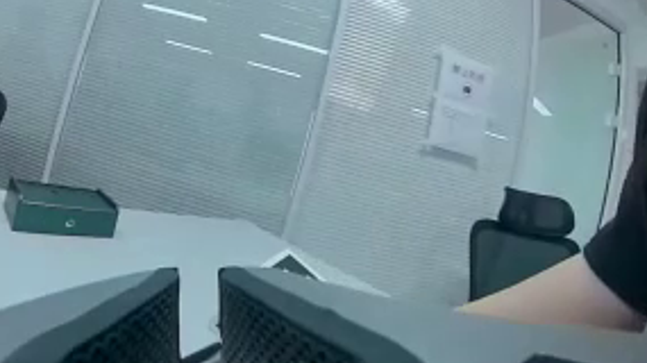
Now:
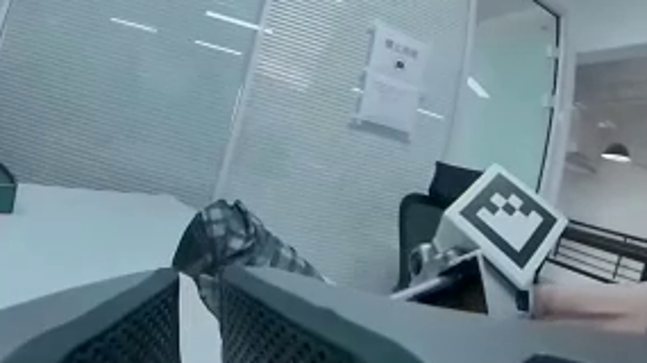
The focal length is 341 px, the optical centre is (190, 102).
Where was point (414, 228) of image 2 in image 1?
[484, 253]
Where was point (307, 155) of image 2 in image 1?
[377, 180]
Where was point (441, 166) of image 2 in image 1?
[510, 191]
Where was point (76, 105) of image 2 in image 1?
[153, 131]
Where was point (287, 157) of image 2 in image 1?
[357, 182]
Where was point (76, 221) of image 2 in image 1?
[168, 244]
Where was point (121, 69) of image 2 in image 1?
[196, 96]
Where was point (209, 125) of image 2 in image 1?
[282, 151]
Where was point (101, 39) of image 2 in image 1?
[176, 68]
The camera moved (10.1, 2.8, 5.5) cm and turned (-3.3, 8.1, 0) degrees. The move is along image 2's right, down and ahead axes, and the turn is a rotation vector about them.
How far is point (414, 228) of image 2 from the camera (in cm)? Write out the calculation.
Same point in image 1: (484, 253)
Lens distortion: too large to triangulate
Estimated depth ~ 107.2 cm
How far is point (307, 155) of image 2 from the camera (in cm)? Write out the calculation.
Same point in image 1: (377, 180)
Lens distortion: too large to triangulate
Estimated depth ~ 138.2 cm
